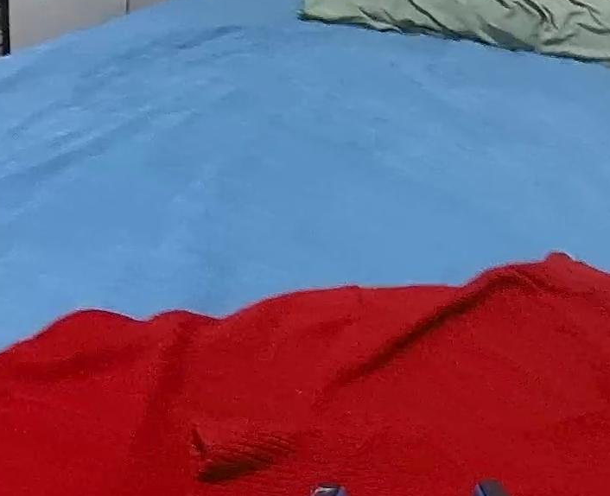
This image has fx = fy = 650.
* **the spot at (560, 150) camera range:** 21.6 inches
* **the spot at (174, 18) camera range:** 39.9 inches
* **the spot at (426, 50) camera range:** 37.3 inches
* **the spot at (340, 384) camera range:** 9.7 inches
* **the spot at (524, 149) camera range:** 21.3 inches
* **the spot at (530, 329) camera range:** 11.1 inches
